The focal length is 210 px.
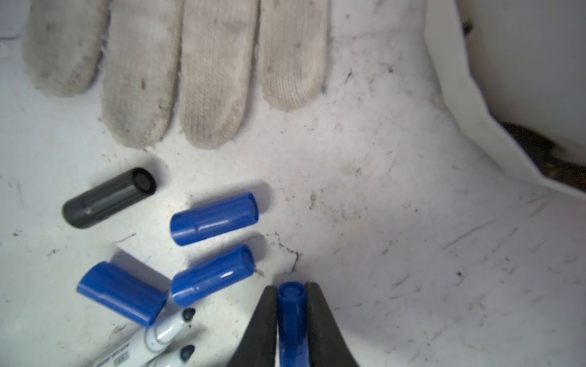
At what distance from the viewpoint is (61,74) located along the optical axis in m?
0.083

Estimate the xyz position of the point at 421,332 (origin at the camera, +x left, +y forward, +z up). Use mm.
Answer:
(-61, 96, -68)

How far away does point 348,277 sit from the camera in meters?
0.095

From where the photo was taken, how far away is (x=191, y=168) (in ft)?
0.300

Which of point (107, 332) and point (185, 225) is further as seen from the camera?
point (107, 332)

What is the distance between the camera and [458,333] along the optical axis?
0.095 meters

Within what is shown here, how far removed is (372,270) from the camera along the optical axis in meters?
0.093

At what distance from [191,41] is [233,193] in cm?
5.8

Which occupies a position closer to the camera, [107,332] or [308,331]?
[308,331]

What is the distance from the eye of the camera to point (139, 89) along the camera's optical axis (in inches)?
3.28

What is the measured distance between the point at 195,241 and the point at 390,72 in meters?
0.102

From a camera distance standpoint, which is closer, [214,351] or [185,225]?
[185,225]

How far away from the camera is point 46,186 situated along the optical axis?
0.097 meters

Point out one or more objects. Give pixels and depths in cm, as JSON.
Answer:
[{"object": "black cap", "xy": [107, 198], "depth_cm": 8.4}, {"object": "blue pen cap", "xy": [291, 317], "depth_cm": 8.3}]

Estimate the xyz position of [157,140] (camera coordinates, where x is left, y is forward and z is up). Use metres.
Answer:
(0.056, 0.087, 0.015)

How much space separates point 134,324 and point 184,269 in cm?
4.1

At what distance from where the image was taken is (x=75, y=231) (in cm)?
10.0

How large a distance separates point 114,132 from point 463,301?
16.7 cm
